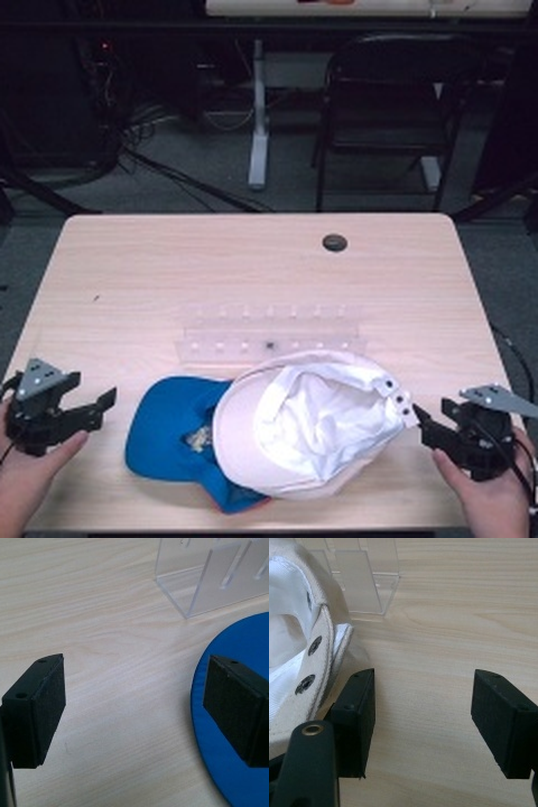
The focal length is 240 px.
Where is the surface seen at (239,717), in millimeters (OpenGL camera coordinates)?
(36, -16, -85)

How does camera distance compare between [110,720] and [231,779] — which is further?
[110,720]

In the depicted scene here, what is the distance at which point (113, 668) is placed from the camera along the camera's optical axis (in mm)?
193

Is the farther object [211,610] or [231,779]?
[211,610]

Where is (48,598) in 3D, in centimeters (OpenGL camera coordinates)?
(-8.3, 7.1, -23.0)

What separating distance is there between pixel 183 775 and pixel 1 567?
0.27 m

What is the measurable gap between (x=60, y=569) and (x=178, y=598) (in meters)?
0.13

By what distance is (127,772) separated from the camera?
15.2 cm

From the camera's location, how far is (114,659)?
7.80 inches

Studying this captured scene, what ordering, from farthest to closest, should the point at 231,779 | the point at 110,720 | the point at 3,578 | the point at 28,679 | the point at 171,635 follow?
the point at 3,578 > the point at 171,635 > the point at 110,720 > the point at 231,779 > the point at 28,679

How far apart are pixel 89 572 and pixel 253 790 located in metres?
0.24

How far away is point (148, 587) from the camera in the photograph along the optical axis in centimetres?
25.0

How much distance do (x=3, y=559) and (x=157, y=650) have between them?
0.20 metres

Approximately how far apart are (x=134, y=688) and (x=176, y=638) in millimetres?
64

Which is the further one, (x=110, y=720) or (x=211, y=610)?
(x=211, y=610)

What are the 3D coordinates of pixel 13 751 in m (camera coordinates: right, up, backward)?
(-0.038, -0.025, -0.074)

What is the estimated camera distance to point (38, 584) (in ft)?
0.79

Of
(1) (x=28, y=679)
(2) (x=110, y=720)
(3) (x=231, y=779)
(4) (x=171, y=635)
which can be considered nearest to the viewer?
(1) (x=28, y=679)

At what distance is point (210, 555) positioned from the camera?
0.17 meters

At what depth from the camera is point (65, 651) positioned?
0.20 m

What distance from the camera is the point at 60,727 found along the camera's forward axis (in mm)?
163

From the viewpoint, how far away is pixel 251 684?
3.27 inches
